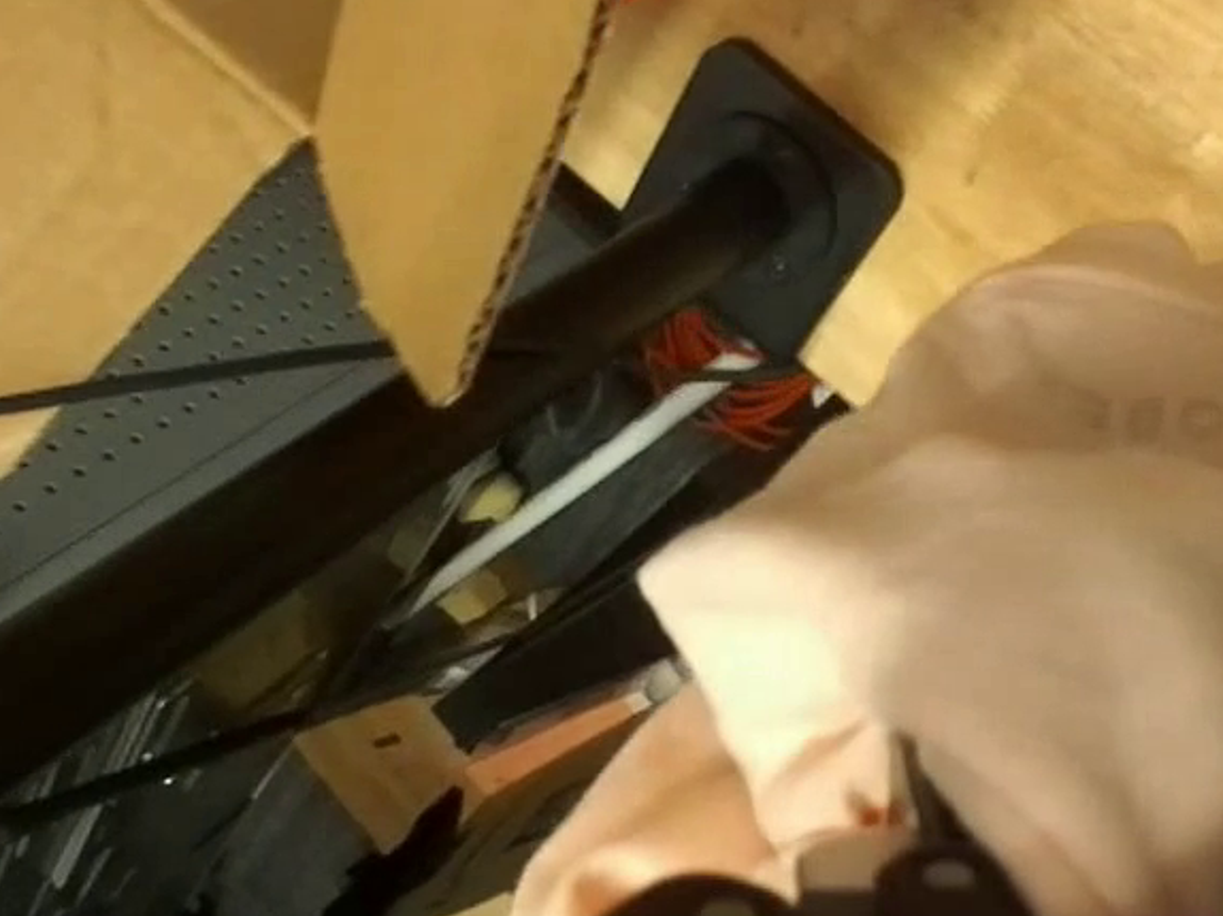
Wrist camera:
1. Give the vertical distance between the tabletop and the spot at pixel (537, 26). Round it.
Its height is 23 centimetres.
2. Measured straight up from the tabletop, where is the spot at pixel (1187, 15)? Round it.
Its height is 0 centimetres.
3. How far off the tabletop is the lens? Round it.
The camera is at 43 centimetres.
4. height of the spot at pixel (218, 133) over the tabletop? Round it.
Its height is 17 centimetres.
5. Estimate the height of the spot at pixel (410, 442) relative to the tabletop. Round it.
It's 20 centimetres up.
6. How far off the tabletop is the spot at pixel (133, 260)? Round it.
Its height is 20 centimetres.
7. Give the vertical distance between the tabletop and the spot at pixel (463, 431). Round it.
Its height is 18 centimetres.
